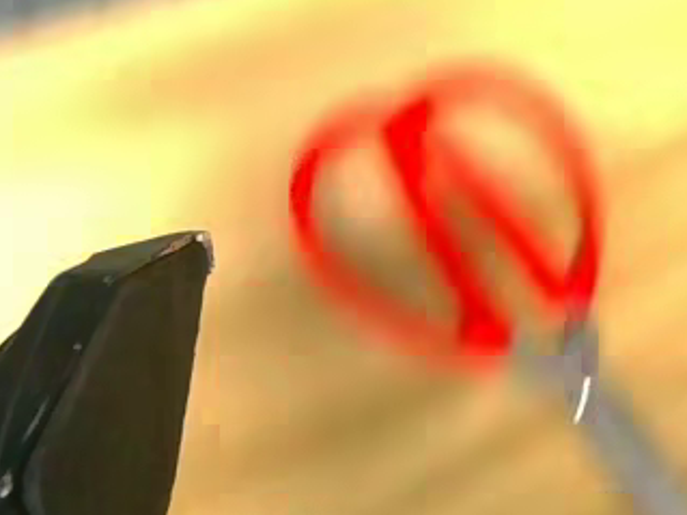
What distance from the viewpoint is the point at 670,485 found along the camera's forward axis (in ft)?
0.72

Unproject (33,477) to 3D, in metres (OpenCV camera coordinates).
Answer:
(-0.023, 0.016, 0.066)

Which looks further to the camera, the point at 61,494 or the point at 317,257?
the point at 317,257

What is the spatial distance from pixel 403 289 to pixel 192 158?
77mm

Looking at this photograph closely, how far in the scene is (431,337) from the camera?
238mm

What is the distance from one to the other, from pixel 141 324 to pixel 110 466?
14 millimetres

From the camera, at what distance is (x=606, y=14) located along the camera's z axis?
0.29 metres

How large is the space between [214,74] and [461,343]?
0.12 metres

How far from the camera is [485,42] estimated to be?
0.29 m

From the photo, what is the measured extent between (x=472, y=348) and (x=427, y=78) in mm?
95

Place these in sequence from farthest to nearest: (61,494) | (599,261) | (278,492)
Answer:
(599,261) > (278,492) > (61,494)

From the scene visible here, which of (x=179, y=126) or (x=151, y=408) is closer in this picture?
(x=151, y=408)

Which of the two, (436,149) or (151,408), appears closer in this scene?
(151,408)

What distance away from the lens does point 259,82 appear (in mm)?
277

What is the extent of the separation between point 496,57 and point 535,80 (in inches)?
0.62

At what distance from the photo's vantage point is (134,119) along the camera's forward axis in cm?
27.0

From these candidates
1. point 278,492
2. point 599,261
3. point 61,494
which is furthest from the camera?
point 599,261

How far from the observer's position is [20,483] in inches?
2.55

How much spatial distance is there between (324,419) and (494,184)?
0.09 m

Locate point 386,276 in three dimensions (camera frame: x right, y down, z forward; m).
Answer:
(0.013, 0.005, 0.247)

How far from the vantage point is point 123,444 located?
3.19 inches

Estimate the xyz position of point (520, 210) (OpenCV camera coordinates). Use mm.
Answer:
(55, -15, 257)

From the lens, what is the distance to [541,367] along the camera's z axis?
0.23m
